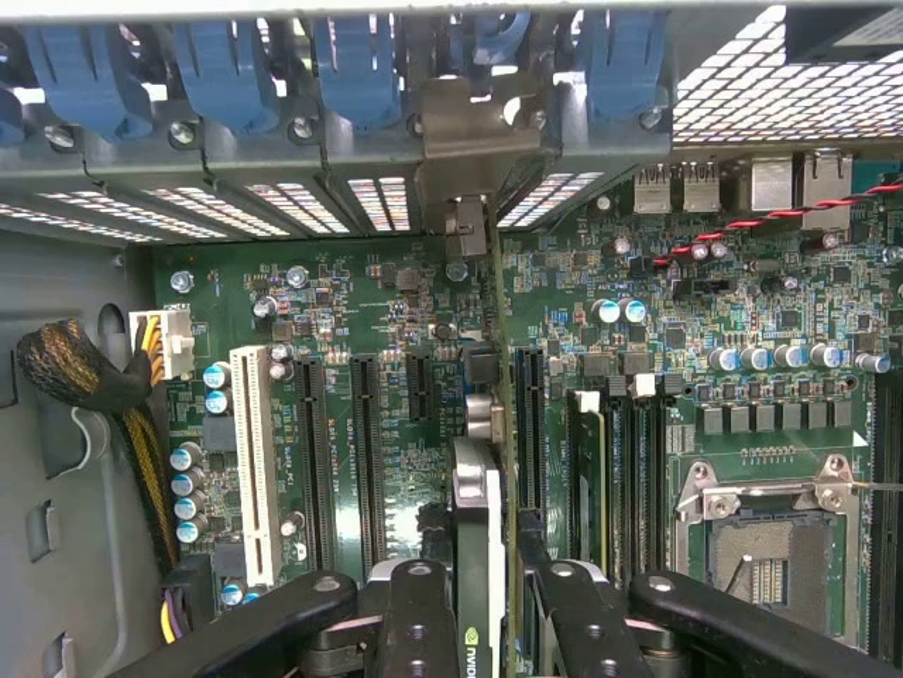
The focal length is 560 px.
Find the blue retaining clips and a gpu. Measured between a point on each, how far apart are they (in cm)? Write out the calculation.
Blue retaining clips: at (213, 69), depth: about 8.0 cm
Gpu: at (479, 544), depth: about 13.1 cm
Gap across the image: about 9.6 cm
Depth gap = 13.1 - 8.0 = 5.1 cm
Total distance = sqrt(gap across the image^2 + depth gap^2) = sqrt(9.6^2 + 5.1^2) = 10.9 cm
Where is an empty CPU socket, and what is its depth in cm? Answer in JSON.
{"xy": [771, 544], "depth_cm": 21.8}
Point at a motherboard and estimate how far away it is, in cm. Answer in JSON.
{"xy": [353, 281], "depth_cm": 20.4}
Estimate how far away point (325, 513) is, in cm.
20.9
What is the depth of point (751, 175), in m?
0.181
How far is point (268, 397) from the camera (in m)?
0.201
